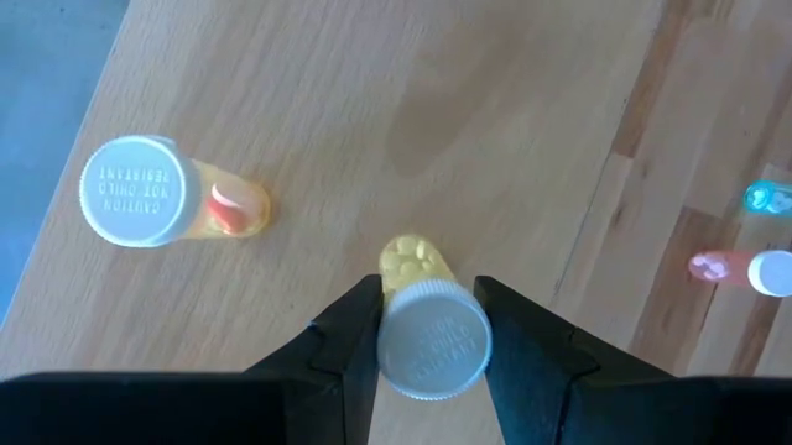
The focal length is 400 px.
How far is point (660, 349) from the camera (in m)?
0.289
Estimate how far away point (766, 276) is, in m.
0.230
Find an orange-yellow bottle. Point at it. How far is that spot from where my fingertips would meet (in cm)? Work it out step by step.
Where the fingertips would meet: pixel (435, 295), depth ≈ 11.0 cm
Orange-yellow bottle: pixel (136, 192), depth ≈ 9.1 cm
Ahead = object depth - fingertip depth = 9.1 - 11.0 = -1.9 cm
Right of the fingertips ≈ -7.0 cm
Down from the fingertips ≈ -2.7 cm
Straight-line distance = √(ahead² + right² + down²) = √((-1.9)² + (-7.0)² + (-2.7)²) = 7.7 cm
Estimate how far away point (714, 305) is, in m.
0.288
